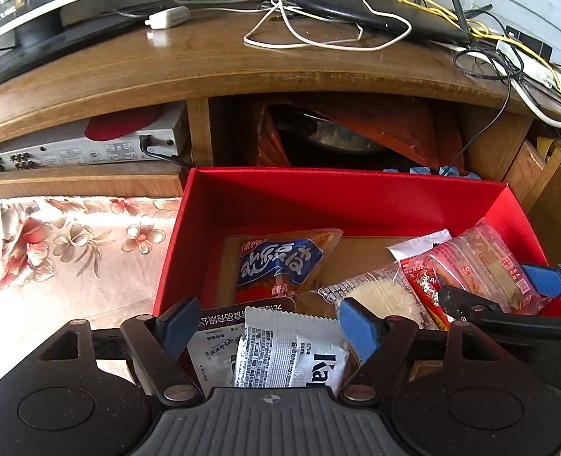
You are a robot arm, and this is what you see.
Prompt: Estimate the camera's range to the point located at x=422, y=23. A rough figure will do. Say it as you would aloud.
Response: two hundred eighty-eight millimetres

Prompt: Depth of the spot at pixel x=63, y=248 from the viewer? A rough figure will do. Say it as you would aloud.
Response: two hundred forty-six millimetres

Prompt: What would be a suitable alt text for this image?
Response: A black gripper reaches toward a red box of packaged snacks in front of a wooden shelf with tangled cables.

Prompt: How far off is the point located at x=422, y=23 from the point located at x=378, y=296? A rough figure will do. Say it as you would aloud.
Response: three hundred thirty-seven millimetres

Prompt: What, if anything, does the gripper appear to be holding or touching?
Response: A silvery-white packet with black print

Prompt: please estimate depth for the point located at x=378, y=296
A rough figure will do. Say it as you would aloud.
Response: one hundred eighty-five millimetres

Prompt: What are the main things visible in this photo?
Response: Red box, snack packets, wooden shelf, cables, silver electronic box, floral cloth, black gripper

